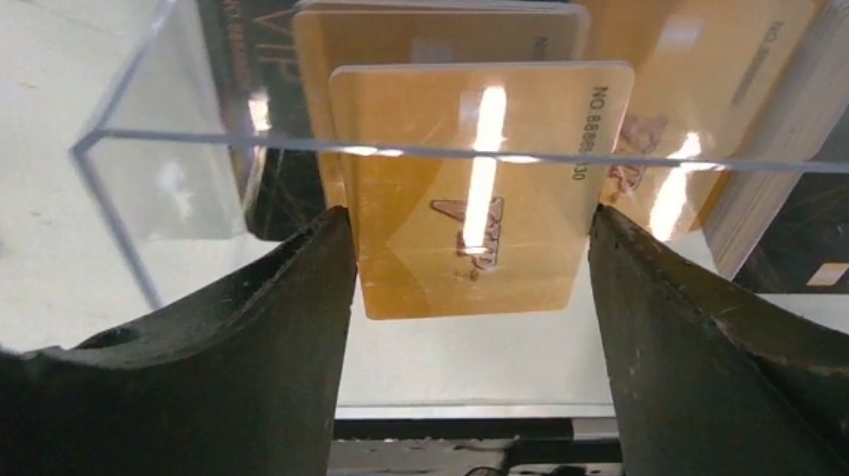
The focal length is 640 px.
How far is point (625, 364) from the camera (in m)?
0.112
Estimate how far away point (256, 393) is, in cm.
7.9
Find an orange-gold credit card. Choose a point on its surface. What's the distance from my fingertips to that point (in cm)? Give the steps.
Where the fingertips would meet: at (472, 218), depth ≈ 14.9 cm
Orange-gold credit card: at (471, 224), depth ≈ 14.3 cm
Ahead = object depth - fingertip depth = 14.3 - 14.9 = -0.6 cm
Right of the fingertips ≈ 0.0 cm
Down from the fingertips ≈ 0.1 cm
Straight-line distance = √(ahead² + right² + down²) = √((-0.6)² + 0.0² + 0.1²) = 0.6 cm
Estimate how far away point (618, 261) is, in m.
0.119
